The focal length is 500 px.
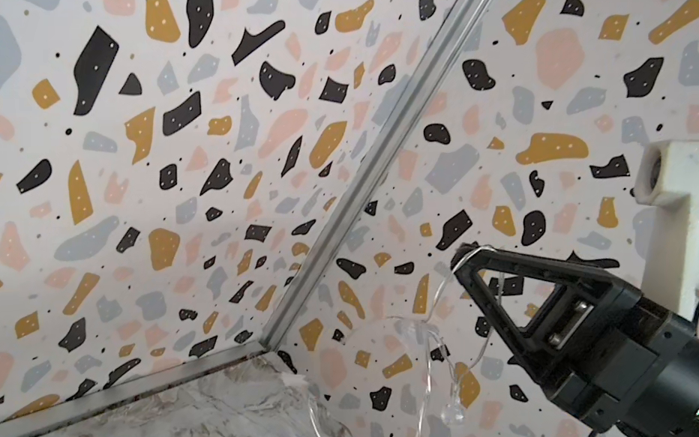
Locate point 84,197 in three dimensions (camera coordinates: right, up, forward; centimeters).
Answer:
(-22.3, 1.7, 39.8)

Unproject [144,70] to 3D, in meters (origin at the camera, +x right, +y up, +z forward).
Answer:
(-0.160, 0.106, 0.387)

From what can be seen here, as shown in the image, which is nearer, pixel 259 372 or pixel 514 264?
pixel 514 264

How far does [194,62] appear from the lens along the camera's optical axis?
42.5cm

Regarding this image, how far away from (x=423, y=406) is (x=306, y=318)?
0.743ft

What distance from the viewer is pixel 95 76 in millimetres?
354

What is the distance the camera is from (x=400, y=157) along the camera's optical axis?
782mm

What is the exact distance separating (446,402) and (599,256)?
0.878ft

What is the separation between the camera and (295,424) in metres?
0.69

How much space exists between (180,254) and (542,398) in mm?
508

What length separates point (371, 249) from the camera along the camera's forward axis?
31.46 inches

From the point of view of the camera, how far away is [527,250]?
0.72 meters

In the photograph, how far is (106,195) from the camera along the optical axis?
416mm

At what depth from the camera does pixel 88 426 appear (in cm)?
48.0

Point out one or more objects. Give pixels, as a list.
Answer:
- pale wire (427, 387)

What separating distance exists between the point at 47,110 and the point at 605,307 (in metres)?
0.36

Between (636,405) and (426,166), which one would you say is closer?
(636,405)

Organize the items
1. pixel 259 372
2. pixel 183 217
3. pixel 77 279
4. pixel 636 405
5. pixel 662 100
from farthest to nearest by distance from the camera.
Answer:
1. pixel 259 372
2. pixel 662 100
3. pixel 183 217
4. pixel 77 279
5. pixel 636 405
